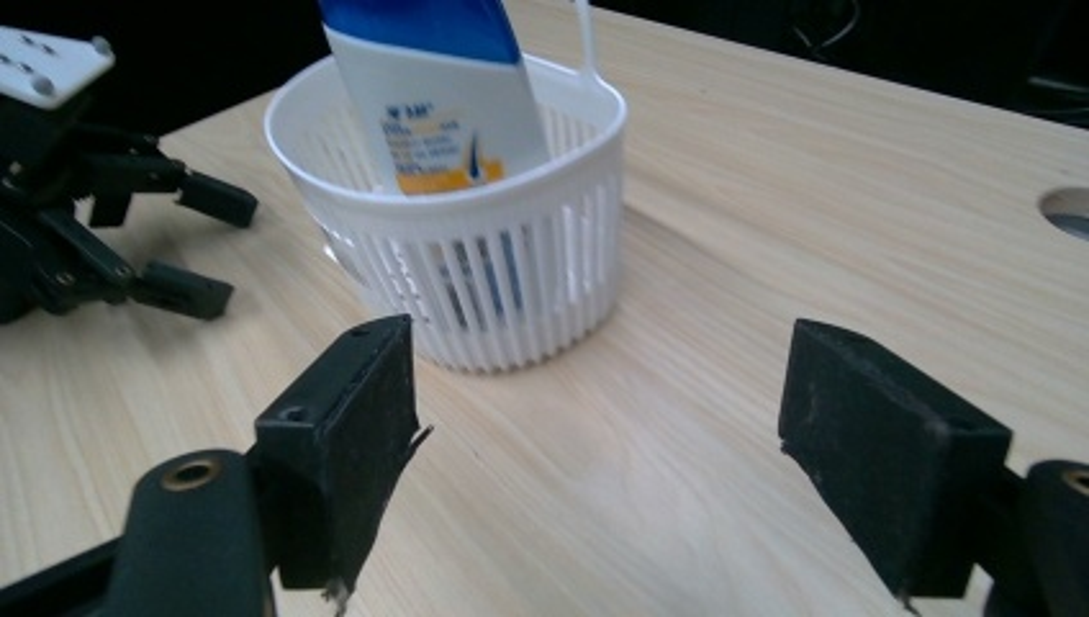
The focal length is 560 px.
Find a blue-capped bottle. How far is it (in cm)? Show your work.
Position in the image: (425, 52)
Edges: (354, 106), (520, 58)
Size in pixels = √((520 - 354)² + (106 - 58)²) = 173 px
Physical size ≈ 5.2 cm
Distance from the camera = focal length · physical size / size in pixels = 560 · 5.2 / 173 = 16.8 cm
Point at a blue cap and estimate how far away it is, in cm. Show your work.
Position in the image: (463, 29)
Edges: (340, 32), (512, 32)
Size in pixels = 512 - 340 = 172 px
Physical size ≈ 4.8 cm
Distance from the camera = focal length · physical size / size in pixels = 560 · 4.8 / 172 = 15.6 cm
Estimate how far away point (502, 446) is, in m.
0.231
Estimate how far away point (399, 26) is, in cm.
15.2
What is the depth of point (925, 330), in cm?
24.7
